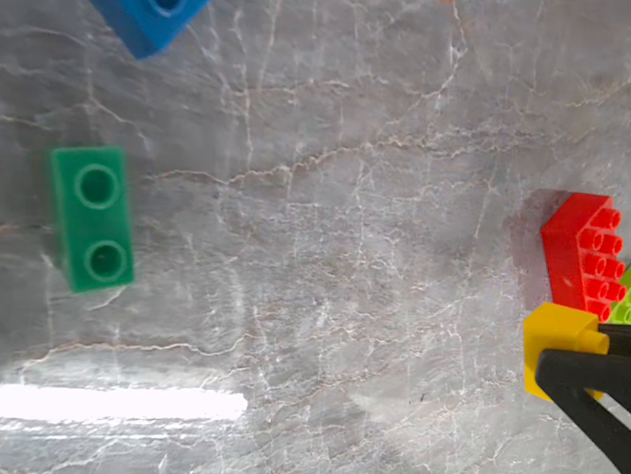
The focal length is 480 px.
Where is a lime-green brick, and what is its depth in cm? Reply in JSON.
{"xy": [96, 259], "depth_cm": 11.4}
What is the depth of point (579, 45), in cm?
22.2
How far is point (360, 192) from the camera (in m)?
0.176
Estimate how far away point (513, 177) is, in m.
0.222
